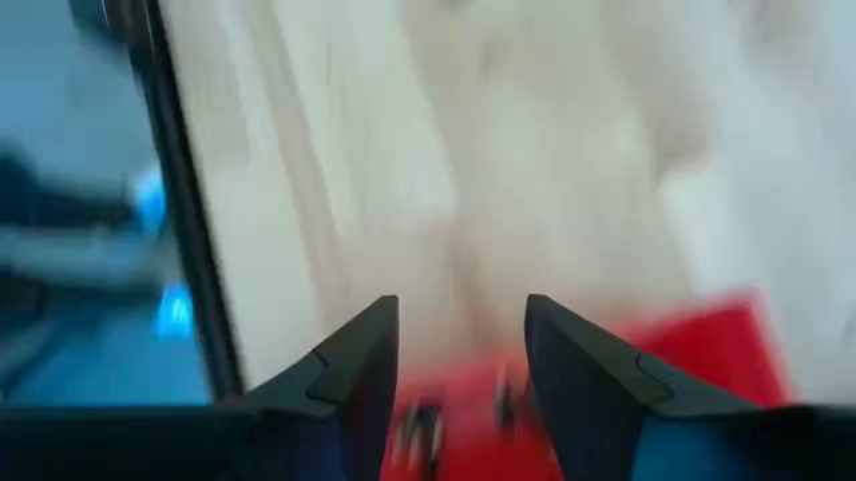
vertical gripper-frame offset to the red tray @ (696, 361)?
Answer: down 8.2 cm
Find the left/right offset of the red tray @ (696, 361) relative to the tips of the gripper.
Answer: right 12.8 cm
Quick check: fingertips to the red tray @ (696, 361), along the approach axis, how far?
Answer: approx. 9.1 cm
